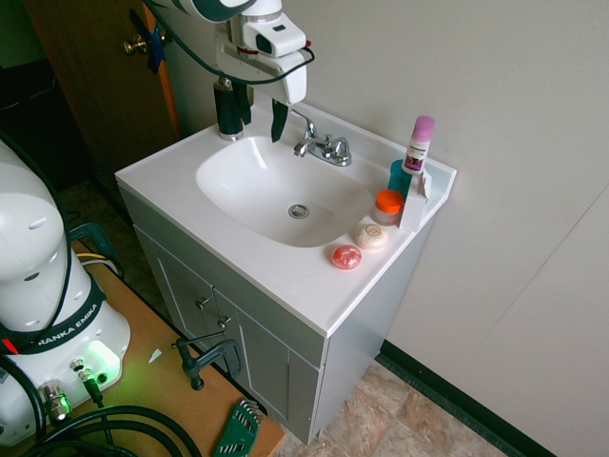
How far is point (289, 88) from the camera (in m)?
0.571
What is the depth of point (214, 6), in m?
0.456
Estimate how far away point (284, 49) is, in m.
0.538
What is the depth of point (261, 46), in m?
0.548
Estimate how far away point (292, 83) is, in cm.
56.8
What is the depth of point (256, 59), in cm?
59.9
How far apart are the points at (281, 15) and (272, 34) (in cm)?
4.8
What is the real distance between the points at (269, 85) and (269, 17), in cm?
9.7
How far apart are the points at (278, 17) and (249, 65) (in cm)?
9.1
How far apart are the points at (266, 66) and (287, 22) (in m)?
0.070
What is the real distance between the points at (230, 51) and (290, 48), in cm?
14.6
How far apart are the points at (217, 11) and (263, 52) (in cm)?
10.7
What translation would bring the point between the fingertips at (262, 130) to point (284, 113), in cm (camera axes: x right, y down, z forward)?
4.7, -1.3, -6.5
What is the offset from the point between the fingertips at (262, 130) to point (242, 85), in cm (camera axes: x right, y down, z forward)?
-3.1, -7.2, -4.2
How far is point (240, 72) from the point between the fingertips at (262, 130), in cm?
11.3
